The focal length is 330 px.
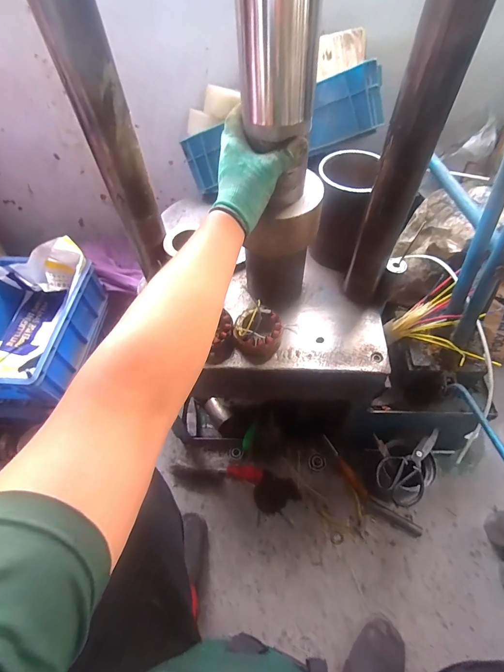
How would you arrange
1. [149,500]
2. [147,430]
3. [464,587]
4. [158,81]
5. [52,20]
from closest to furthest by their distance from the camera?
[147,430] < [52,20] < [149,500] < [464,587] < [158,81]

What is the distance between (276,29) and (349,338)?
0.451 m

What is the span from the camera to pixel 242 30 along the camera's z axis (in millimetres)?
354

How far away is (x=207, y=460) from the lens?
90.3cm

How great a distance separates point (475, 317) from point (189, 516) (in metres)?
0.759

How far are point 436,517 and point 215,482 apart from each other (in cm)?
55.3

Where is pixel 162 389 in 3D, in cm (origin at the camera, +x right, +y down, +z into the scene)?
(-7.4, 4.5, 28.1)

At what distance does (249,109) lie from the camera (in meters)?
0.409

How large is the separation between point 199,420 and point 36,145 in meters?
0.945

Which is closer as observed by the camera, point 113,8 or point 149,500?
point 149,500

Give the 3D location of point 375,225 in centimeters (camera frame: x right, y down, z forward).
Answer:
(20.0, -17.8, 53.5)

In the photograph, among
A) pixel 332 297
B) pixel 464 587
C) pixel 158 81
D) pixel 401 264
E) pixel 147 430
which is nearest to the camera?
pixel 147 430

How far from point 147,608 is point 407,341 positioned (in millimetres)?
647

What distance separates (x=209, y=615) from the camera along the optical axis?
731 millimetres

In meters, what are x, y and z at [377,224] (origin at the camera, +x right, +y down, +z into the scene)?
(0.203, -0.179, 0.532)

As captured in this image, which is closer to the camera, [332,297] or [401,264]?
[401,264]

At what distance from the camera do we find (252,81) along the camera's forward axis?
0.386 meters

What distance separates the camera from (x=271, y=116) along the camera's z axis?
407mm

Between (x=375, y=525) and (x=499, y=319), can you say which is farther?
(x=499, y=319)

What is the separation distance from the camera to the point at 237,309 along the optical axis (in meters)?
0.660

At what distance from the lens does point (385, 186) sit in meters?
0.477

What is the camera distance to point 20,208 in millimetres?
1197

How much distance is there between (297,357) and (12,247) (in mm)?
1192
